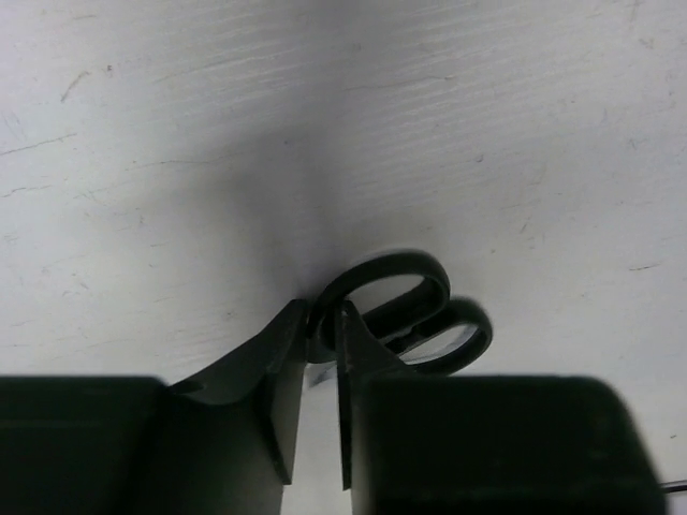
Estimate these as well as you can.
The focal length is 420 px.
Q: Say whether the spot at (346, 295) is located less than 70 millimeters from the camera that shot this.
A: No.
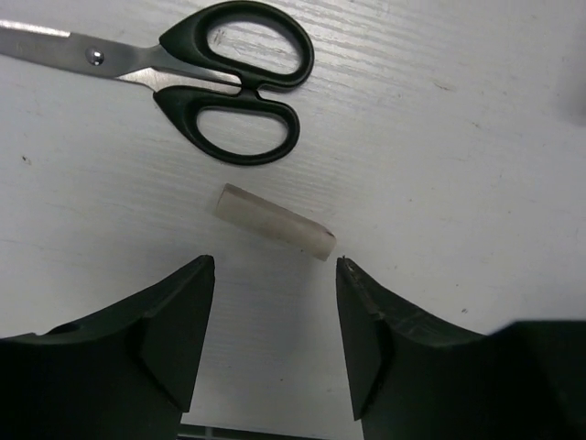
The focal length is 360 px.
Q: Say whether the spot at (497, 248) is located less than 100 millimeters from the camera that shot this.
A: No.
